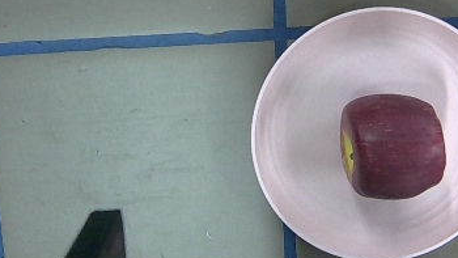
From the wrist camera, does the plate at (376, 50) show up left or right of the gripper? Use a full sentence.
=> For alignment with the plate at (376, 50), the direction of travel is right.
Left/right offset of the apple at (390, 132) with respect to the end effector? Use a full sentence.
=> The lateral move that lines the hand up with the apple at (390, 132) is 68mm to the right.
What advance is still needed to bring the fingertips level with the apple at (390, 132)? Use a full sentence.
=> The forward distance from the fingertips along the gripper's axis to the apple at (390, 132) is 248mm.
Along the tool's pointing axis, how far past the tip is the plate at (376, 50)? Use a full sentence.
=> Counting only the direction the gripper points, the plate at (376, 50) is ahead of the jaw tips by 323mm.
